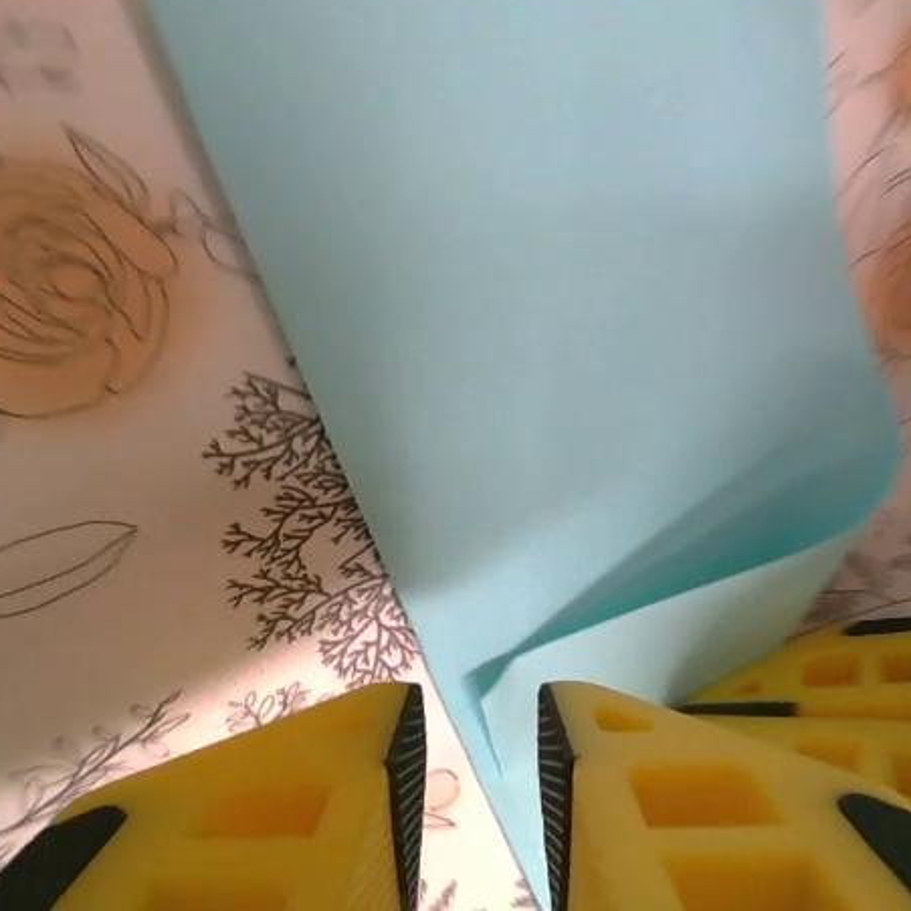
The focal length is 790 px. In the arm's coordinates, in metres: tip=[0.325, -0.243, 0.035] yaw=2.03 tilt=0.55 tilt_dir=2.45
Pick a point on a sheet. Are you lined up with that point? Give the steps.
Sheet: pixel (562, 306)
Spot straight below the gripper: (405, 638)
Gap right in the image ~ 0.026 m
Gap up in the image ~ 0.045 m
Image right, in the arm's axes = (cos(yaw), sin(yaw)) = (cos(2.03), sin(2.03)) = (-0.443, 0.896)
Image up, in the arm's axes = (-sin(yaw), cos(yaw)) = (-0.896, -0.443)
Move = gap right * image right + gap up * image up = 0.026 * (-0.443, 0.896) + 0.045 * (-0.896, -0.443) = (-0.052, 0.003) m
Goal = tip + move = (0.325, -0.243) + (-0.052, 0.003) = (0.273, -0.240) m
Length of the move = sqrt((-0.052)**2 + 0.003**2) = 0.052 m
Lined up (within 0.02 m)? 0.052 >= 0.02, so no
